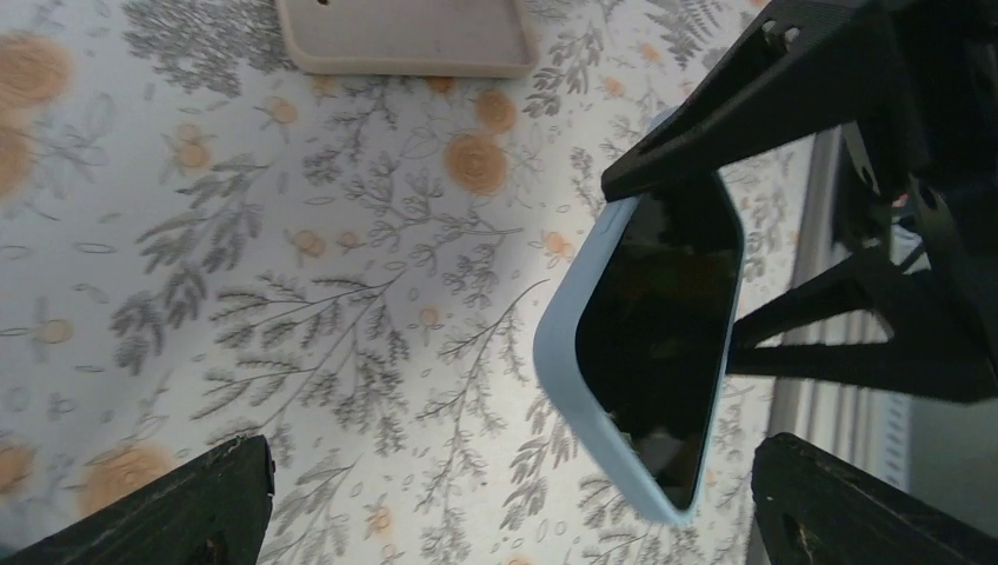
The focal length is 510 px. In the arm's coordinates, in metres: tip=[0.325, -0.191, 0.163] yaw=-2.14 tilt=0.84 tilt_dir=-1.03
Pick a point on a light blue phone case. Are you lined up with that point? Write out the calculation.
Light blue phone case: at (559, 376)
Where the gripper would land if lowered straight down: (361, 447)
Error right in the picture: about 0.020 m
Error up in the picture: about 0.019 m
Picture right, in the arm's axes = (cos(yaw), sin(yaw)) = (cos(-2.14), sin(-2.14)) = (-0.539, -0.842)
Picture up, in the arm's axes = (-sin(yaw), cos(yaw)) = (0.842, -0.539)
Move = error right * picture right + error up * picture up = 0.020 * (-0.539, -0.842) + 0.019 * (0.842, -0.539) = (0.005, -0.027) m
Goal = tip + move = (0.325, -0.191) + (0.005, -0.027) = (0.330, -0.218) m
Distance to move = sqrt(0.005^2 + (-0.027)^2) = 0.027 m
Lined up (within 0.02 m)? 0.027 >= 0.02, so no
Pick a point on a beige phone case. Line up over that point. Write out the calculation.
Beige phone case: at (427, 38)
Where the gripper would land if lowered straight down: (361, 447)
Error right in the picture: about 0.022 m
Error up in the picture: about 0.228 m
Picture right, in the arm's axes = (cos(yaw), sin(yaw)) = (cos(-2.14), sin(-2.14)) = (-0.539, -0.842)
Picture up, in the arm's axes = (-sin(yaw), cos(yaw)) = (0.842, -0.539)
Move = error right * picture right + error up * picture up = 0.022 * (-0.539, -0.842) + 0.228 * (0.842, -0.539) = (0.180, -0.141) m
Goal = tip + move = (0.325, -0.191) + (0.180, -0.141) = (0.505, -0.332) m
Distance to move = sqrt(0.180^2 + (-0.141)^2) = 0.229 m
Lined up to begin with (within 0.02 m)? 0.229 >= 0.02, so no
